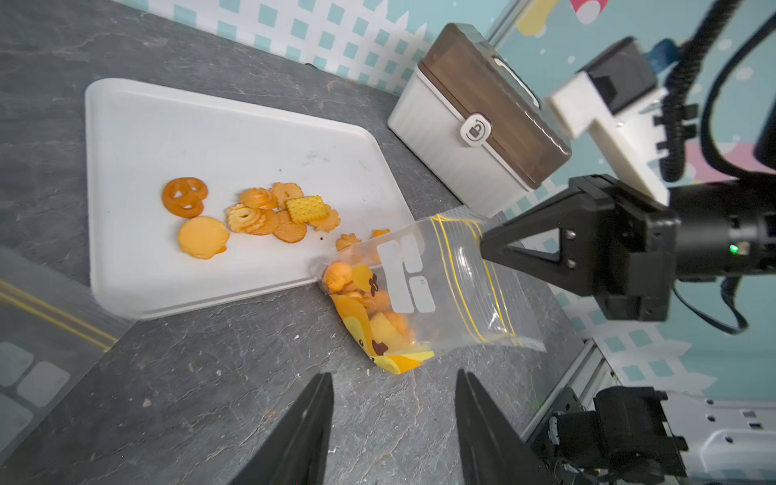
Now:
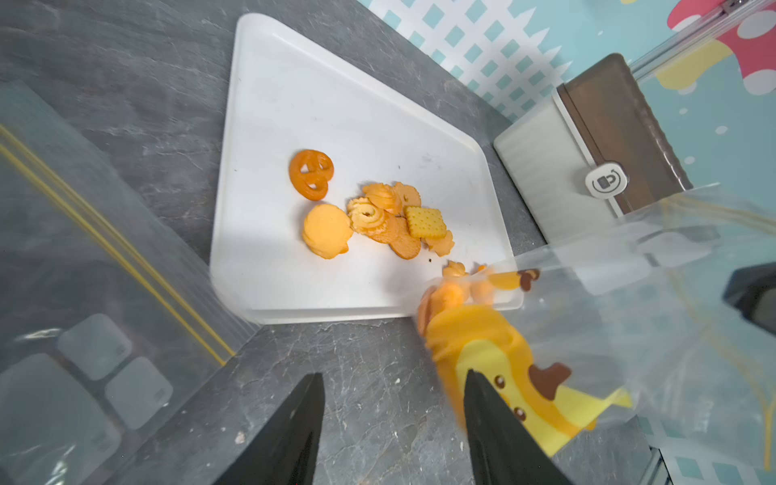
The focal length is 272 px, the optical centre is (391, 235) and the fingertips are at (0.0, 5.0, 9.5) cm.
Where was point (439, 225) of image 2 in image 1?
[320, 208]
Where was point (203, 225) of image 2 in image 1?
[85, 261]
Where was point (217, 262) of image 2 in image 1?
[99, 284]
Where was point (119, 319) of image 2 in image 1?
[20, 342]
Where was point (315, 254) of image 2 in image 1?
[196, 257]
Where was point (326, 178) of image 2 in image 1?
[200, 197]
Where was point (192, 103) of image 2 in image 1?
[56, 169]
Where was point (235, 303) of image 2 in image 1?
[124, 311]
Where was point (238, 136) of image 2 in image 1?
[104, 184]
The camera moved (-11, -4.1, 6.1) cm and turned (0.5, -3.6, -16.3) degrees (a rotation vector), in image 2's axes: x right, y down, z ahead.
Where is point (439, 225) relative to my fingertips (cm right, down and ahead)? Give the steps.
Same point in image 1: (320, 208)
Lens distortion: small
With the camera's turn undone = (320, 208) rotated by (-0.5, 3.6, 16.3) degrees = (348, 195)
Parallax in x = 348 - 439 = -91 px
Pixels from centre = 348 - 391 = -43 px
Depth = (focal length * move right - pixels from centre * move ahead) / parallax = (272 * (-11) - (-43) * 6.1) / (-91) = (-2992 - (-262.3)) / (-91) = -2729.7 / (-91) = 30.0 cm
Right of the camera = (x - centre x) * depth / focal length = (439 - 391) * 30.0 / 272 = 5.3 cm
Down from the camera = (y - centre y) * depth / focal length = (225 - 235) * 30.0 / 272 = -1.1 cm
From the fingertips = (right, down, depth) - fingertips = (5.3, -1.1, 30.0) - (0.0, 5.0, 9.5) = (5.3, -6.1, 20.5) cm
Between the fingers? no
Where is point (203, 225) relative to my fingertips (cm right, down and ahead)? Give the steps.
Same point in image 1: (85, 261)
Lens distortion: small
With the camera's turn undone = (85, 261) rotated by (-0.5, 3.6, 16.3) degrees = (125, 183)
Parallax in x = 125 - 203 = -78 px
Pixels from centre = 125 - 391 = -266 px
Depth = (focal length * move right - pixels from centre * move ahead) / parallax = (272 * (-11) - (-266) * 6.1) / (-78) = (-2992 - (-1622.6)) / (-78) = -1369.4 / (-78) = 17.6 cm
Right of the camera = (x - centre x) * depth / focal length = (203 - 391) * 17.6 / 272 = -12.2 cm
Down from the camera = (y - centre y) * depth / focal length = (225 - 235) * 17.6 / 272 = -0.6 cm
From the fingertips = (right, down, depth) - fingertips = (-12.2, -0.6, 17.6) - (0.0, 5.0, 9.5) = (-12.2, -5.6, 8.1) cm
Between the fingers? no
